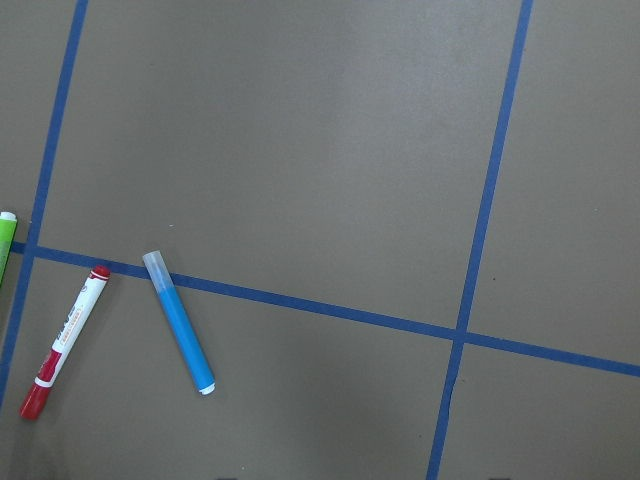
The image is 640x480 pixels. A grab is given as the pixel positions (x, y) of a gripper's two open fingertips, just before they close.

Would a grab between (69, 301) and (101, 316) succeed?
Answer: Yes

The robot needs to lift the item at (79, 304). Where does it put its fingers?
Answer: [[50, 331], [86, 349]]

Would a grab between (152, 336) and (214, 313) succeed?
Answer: Yes

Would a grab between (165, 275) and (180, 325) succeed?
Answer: No

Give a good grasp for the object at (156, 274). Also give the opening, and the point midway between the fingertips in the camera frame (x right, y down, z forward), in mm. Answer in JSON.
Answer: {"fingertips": [[162, 329], [200, 313]], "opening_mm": 37, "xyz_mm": [-124, 74, 412]}

